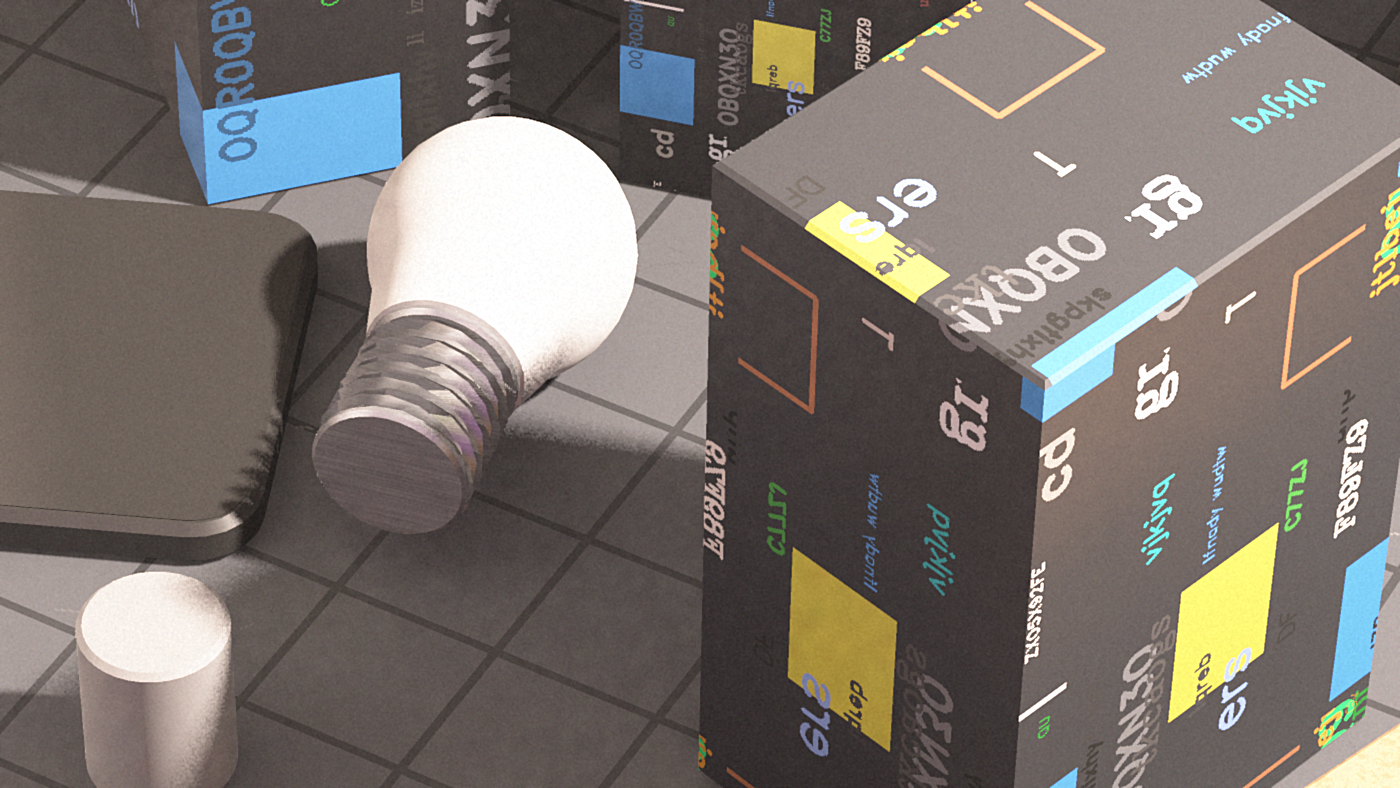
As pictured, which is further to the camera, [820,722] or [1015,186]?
[820,722]

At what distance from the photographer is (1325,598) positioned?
83.0 centimetres

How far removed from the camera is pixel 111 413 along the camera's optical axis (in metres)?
0.894

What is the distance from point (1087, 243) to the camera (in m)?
0.759

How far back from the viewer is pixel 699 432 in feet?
2.969

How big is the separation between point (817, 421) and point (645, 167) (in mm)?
170

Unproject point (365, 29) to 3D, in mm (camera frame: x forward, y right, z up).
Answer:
(927, -54, 59)

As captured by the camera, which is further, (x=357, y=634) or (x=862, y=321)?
(x=357, y=634)

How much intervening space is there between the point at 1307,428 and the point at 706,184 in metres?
0.172

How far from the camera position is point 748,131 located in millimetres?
933

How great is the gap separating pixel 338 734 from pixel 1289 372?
161 mm

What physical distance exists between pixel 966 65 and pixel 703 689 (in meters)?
0.109

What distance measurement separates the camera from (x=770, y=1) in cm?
91.3

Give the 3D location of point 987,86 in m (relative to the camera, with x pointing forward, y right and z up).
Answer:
(0.782, 0.039, 0.042)

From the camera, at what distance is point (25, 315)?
0.910m

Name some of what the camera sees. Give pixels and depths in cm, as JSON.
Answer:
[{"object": "bulb", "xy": [471, 312], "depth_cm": 87.5}]

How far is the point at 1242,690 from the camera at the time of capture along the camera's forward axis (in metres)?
0.826

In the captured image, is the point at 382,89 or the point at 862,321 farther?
the point at 382,89
